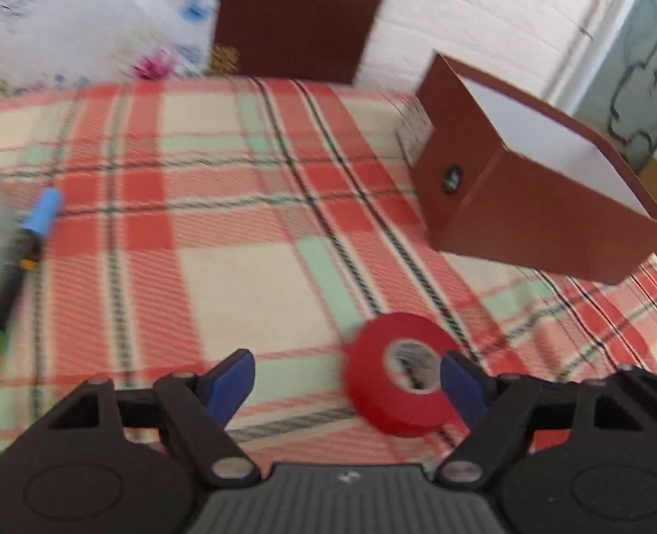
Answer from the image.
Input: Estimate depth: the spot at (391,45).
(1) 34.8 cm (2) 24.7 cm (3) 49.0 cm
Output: (3)
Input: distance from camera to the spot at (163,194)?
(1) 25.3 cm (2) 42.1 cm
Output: (1)
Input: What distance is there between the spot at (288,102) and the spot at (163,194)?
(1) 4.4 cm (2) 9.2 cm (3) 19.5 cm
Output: (3)
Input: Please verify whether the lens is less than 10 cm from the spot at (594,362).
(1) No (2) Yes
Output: (1)
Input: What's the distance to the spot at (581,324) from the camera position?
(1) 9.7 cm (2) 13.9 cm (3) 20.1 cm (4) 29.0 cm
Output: (4)
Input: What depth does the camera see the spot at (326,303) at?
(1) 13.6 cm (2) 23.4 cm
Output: (2)
